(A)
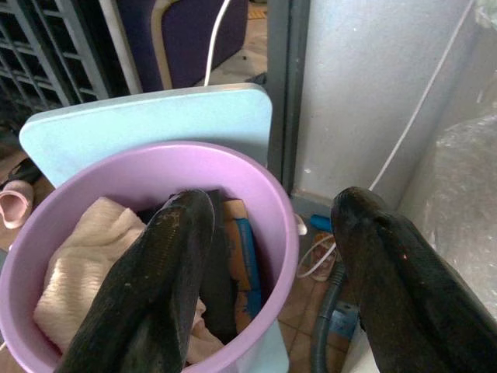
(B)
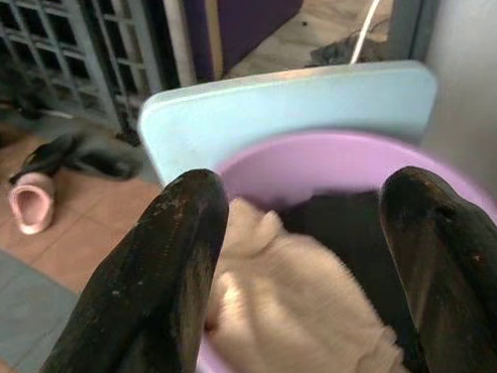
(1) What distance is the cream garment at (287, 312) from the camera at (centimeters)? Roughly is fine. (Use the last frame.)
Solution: 36
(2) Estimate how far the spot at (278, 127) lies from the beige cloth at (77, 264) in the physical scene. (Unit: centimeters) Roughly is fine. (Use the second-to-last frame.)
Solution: 63
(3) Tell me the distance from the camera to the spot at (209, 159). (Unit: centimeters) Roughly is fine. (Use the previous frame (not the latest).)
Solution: 46
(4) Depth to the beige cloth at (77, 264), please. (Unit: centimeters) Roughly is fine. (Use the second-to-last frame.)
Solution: 35
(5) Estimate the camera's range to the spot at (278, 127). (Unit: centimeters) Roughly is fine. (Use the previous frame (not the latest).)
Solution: 86
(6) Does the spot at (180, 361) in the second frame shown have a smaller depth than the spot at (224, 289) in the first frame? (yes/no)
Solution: yes
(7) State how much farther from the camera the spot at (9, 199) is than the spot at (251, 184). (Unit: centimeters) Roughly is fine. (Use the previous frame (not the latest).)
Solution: 67
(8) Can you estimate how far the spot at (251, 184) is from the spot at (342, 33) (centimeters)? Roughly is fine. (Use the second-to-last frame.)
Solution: 46
